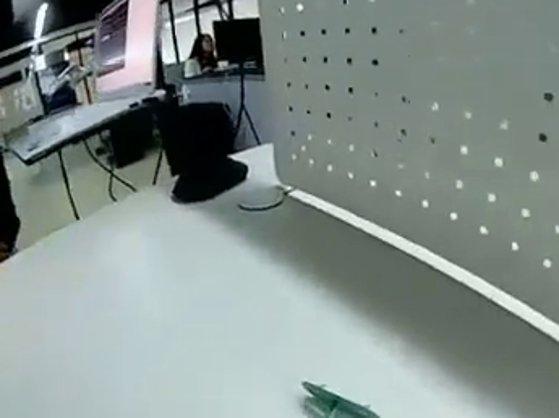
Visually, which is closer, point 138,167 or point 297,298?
point 297,298

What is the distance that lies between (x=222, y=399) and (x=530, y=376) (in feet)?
0.631

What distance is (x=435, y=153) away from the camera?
8.92 inches

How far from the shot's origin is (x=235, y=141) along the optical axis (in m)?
2.572

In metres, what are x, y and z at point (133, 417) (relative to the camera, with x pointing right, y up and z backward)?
(-0.085, -0.116, -0.157)

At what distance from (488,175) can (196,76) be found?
293.4cm

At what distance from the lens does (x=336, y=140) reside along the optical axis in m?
0.303

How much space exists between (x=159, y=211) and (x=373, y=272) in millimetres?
260

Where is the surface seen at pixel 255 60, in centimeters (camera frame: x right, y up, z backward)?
(-19.9, 129.9, -277.8)

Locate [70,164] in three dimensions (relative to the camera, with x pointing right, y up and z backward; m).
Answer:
(-2.351, 0.619, -3.386)

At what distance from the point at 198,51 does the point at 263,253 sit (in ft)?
10.813

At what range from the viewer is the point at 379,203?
0.944 ft

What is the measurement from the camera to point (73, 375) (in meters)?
0.185

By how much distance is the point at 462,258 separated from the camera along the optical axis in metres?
0.233

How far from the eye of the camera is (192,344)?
207 millimetres

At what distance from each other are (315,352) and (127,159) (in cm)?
349.8

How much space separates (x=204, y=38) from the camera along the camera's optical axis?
300.4 cm

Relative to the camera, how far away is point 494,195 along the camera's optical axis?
7.75 inches

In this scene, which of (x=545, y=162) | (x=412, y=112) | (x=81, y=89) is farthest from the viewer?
(x=81, y=89)

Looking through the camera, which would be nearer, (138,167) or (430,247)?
(430,247)

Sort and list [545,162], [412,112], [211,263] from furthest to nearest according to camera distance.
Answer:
[211,263]
[412,112]
[545,162]

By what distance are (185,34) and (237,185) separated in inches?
211.26

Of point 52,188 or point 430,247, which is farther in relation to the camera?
point 52,188
